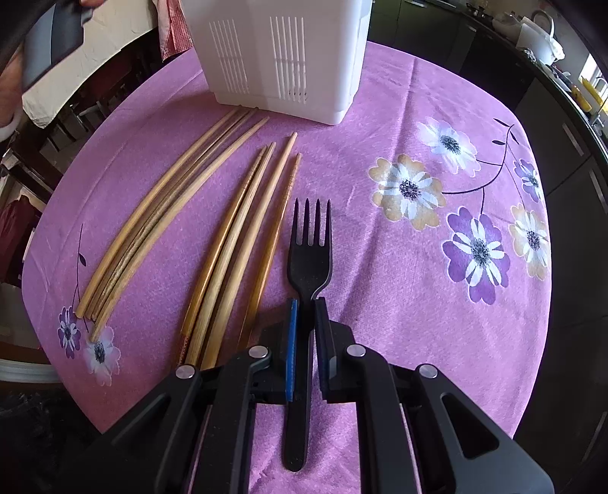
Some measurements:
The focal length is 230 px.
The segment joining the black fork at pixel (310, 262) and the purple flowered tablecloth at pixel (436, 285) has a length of 8.4 centimetres.
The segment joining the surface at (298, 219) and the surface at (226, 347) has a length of 9.0 centimetres.
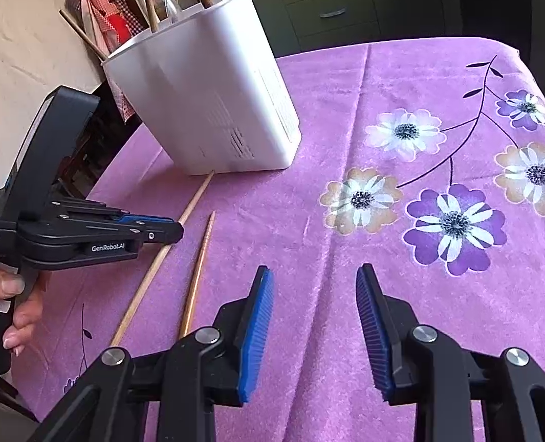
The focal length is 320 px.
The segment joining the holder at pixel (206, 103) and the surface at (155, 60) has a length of 5.7 centimetres.
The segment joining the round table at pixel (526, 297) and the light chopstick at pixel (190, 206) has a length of 28.9 centimetres.
